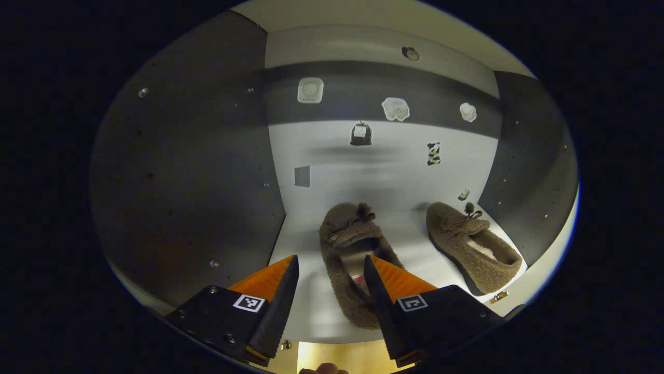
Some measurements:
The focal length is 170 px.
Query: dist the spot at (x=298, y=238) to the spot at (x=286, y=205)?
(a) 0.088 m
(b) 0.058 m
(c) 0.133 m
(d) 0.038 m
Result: a
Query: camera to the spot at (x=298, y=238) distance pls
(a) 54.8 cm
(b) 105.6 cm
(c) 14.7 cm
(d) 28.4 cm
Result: d
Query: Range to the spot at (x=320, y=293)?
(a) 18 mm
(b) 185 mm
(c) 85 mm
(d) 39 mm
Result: b
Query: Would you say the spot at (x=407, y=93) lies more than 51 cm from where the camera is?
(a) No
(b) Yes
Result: a
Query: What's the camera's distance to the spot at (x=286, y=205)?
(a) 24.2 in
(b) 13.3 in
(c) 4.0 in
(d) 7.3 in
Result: b
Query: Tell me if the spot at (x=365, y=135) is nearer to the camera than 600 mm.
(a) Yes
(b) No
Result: a
